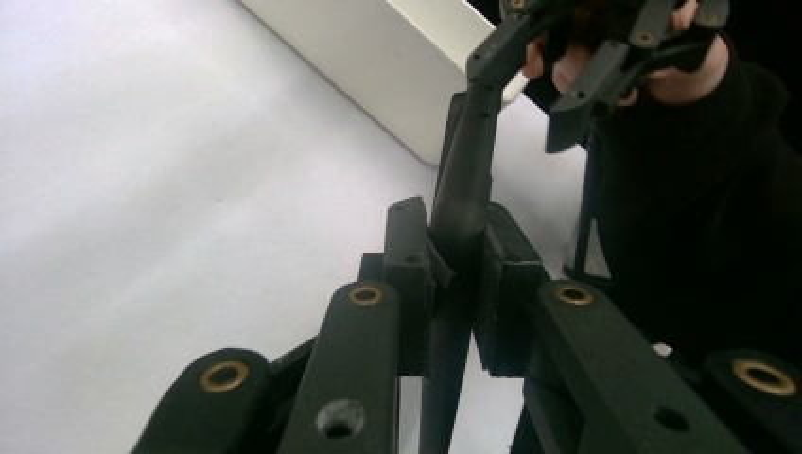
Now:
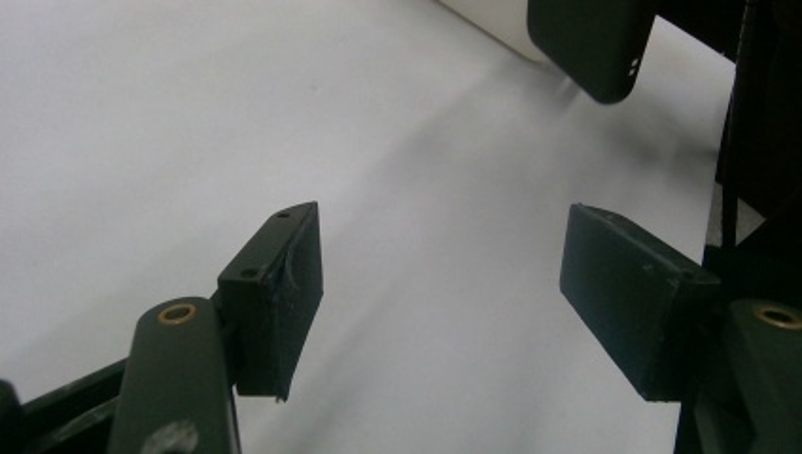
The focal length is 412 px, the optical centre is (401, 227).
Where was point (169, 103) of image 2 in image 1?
[68, 222]
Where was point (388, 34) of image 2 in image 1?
[297, 134]
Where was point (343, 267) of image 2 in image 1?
hidden
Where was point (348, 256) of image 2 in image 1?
hidden
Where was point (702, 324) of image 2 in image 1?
on the gripper
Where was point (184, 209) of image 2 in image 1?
[80, 343]
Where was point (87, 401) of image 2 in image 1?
on the gripper
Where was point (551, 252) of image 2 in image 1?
hidden
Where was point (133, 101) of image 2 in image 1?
[28, 221]
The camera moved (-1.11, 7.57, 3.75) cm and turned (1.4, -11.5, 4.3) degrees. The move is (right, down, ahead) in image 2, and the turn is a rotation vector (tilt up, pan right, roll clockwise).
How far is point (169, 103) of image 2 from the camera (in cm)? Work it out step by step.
Same point in image 1: (68, 222)
Lens distortion: small
Without the rotation = (68, 222) rotated by (-1.4, 11.5, -4.3) degrees = (188, 251)
Shift in y = 251 - 103 = 148 px
Pixels from centre = 251 - 227 = 24 px
Depth = (focal length · move down - pixels from centre · move ahead) / shift = (412 · 7.57 - 24 · 3.75) / 148 = (3118.84 - 90) / 148 = 3028.84 / 148 = 20.5 cm
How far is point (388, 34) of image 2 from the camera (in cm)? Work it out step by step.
Same point in image 1: (297, 134)
Lens distortion: small
Without the rotation = (297, 134) rotated by (-1.4, 11.5, -4.3) degrees = (376, 152)
Shift in y = 152 - 34 = 118 px
Pixels from centre = 152 - 227 = -75 px
Depth = (focal length · move down - pixels from centre · move ahead) / shift = (412 · 7.57 - (-75) · 3.75) / 118 = (3118.84 - (-281.25)) / 118 = 3400.09 / 118 = 28.8 cm
